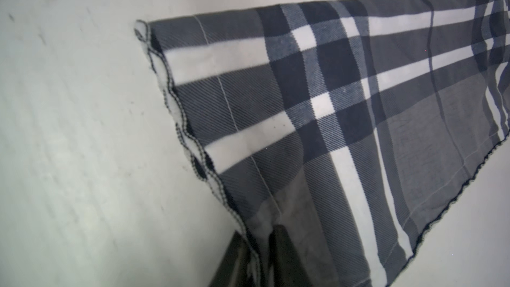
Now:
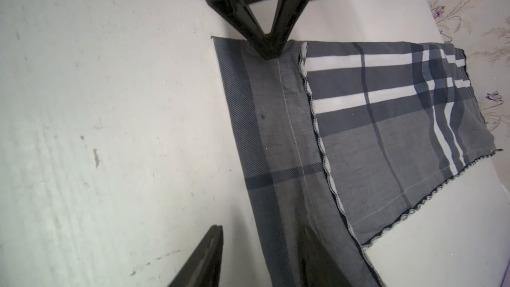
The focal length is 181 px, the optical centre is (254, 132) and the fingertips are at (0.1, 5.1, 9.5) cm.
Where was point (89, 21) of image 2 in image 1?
out of view
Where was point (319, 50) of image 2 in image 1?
[393, 9]
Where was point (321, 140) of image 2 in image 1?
[396, 119]
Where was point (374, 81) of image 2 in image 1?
[437, 44]
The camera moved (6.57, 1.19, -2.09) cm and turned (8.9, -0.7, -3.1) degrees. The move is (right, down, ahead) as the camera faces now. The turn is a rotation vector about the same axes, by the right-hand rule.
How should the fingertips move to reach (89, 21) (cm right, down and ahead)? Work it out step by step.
Match in image 1: out of view, so can't triangulate
Depth ≈ 12.2 cm
Right of the camera ≈ -11.2 cm
Down from the camera ≈ -7.0 cm
Offset = (right, down, depth) − fingertips = (-11.2, -7.0, 12.2) − (0.1, 5.1, 9.5) = (-11.3, -12.1, 2.7) cm
If I closed now, would that point be between the fingertips? no
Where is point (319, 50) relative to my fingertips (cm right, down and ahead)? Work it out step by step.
Match in image 1: (393, 9)
Lens distortion: small
With the camera's turn undone = (393, 9) rotated by (-8.9, 0.7, 3.1) degrees = (390, 52)
Disparity in x = 390 − 319 = 71 px
Pixels from centre = 390 − 254 = 136 px
Depth = (focal length × move right − pixels from centre × move ahead) ÷ disparity = (181 × 6.57 − 136 × (-2.09)) ÷ 71 = (1189.17 − (-284.24)) ÷ 71 = 1473.41 ÷ 71 = 20.8 cm
Right of the camera ≈ 7.4 cm
Down from the camera ≈ -8.7 cm
Offset = (right, down, depth) − fingertips = (7.4, -8.7, 20.8) − (0.1, 5.1, 9.5) = (7.3, -13.8, 11.3) cm
If I closed now, would that point be between the fingertips? no
